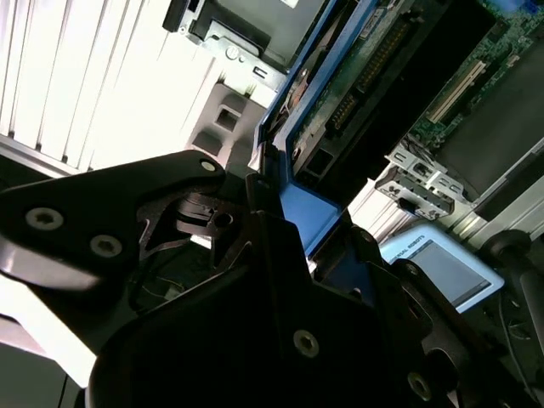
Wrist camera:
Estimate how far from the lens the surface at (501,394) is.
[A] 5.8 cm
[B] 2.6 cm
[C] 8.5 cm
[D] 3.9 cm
C
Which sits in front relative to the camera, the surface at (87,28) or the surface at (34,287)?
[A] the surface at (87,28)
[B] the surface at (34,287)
B
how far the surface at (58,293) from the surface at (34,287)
0.4 cm.
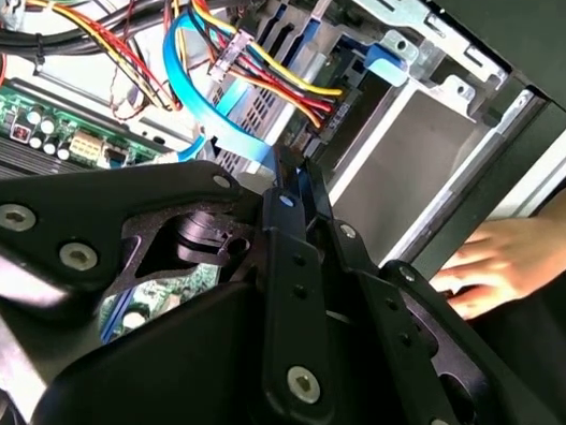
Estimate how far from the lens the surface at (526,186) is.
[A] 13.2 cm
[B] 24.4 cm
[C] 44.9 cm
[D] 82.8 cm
C
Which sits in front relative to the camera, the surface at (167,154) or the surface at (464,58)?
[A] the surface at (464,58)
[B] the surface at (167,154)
A
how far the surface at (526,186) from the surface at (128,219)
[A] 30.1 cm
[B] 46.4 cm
B
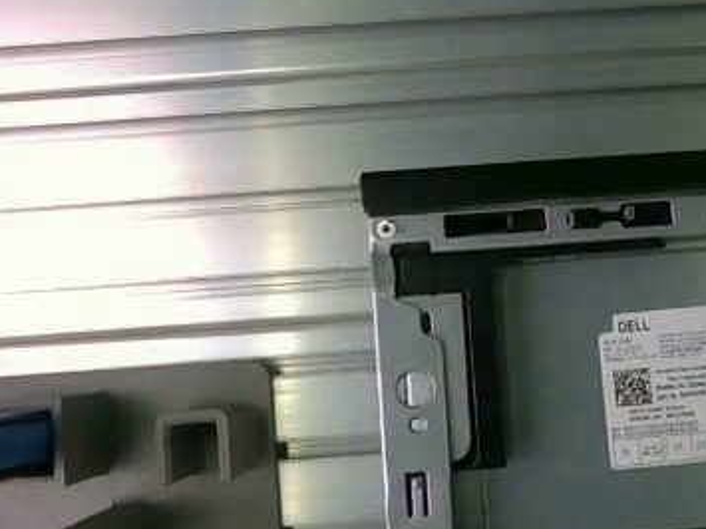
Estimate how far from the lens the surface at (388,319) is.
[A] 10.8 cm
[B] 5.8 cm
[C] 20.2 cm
C
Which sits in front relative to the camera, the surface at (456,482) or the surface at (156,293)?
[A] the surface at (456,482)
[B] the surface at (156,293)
A
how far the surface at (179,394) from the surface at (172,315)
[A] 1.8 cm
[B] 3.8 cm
B
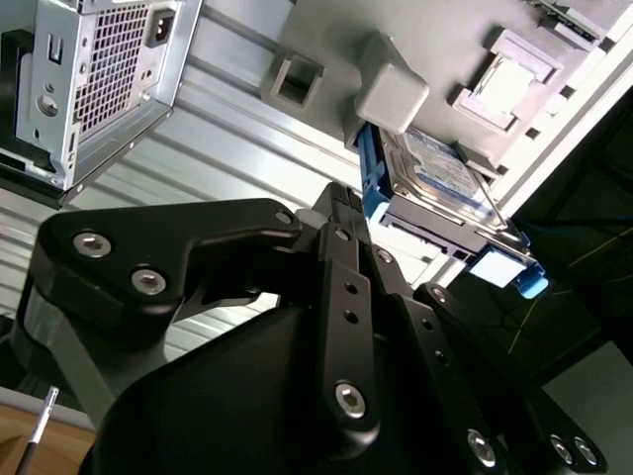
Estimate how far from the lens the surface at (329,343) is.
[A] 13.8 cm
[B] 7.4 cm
B
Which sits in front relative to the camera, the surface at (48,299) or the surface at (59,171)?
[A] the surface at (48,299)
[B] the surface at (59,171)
A
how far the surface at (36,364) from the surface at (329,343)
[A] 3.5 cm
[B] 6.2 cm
B
